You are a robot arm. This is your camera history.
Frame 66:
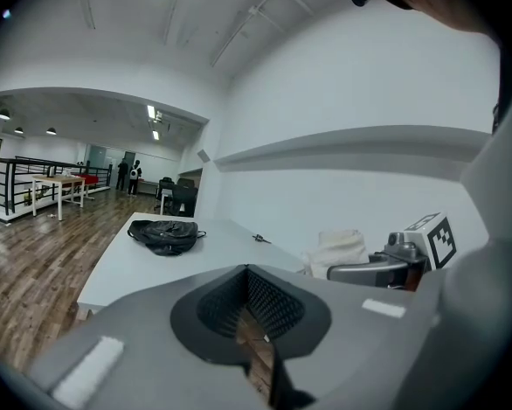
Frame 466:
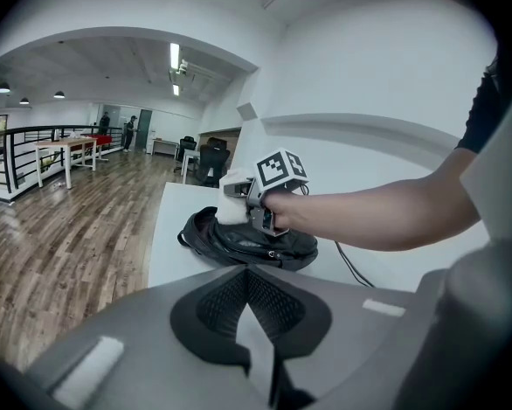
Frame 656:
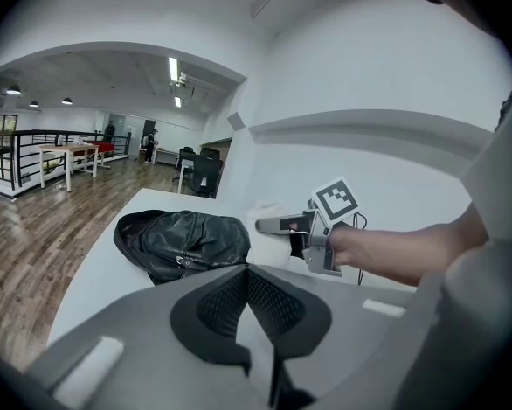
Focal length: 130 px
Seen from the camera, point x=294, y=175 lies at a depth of 994 millimeters.
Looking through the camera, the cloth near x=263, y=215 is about 273 millimeters away.
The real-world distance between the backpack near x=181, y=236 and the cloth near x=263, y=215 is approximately 210 millimeters.
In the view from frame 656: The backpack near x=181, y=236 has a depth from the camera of 296 millimeters.
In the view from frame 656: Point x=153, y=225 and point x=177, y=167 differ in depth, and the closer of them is point x=153, y=225.
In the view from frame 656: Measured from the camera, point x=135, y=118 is 3416 millimeters away.
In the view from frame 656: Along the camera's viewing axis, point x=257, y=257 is 250 millimeters out.
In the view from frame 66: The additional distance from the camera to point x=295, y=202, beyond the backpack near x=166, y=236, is 384 millimeters.
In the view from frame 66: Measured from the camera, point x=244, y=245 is 841 millimeters away.
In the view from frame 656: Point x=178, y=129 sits 4408 millimeters from the camera.
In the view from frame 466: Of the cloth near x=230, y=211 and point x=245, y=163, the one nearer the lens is the cloth near x=230, y=211.
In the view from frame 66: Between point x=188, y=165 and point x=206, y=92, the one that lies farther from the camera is point x=188, y=165.
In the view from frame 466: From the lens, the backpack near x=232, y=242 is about 293 millimeters away.
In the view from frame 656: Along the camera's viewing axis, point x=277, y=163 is 1176 millimeters out.
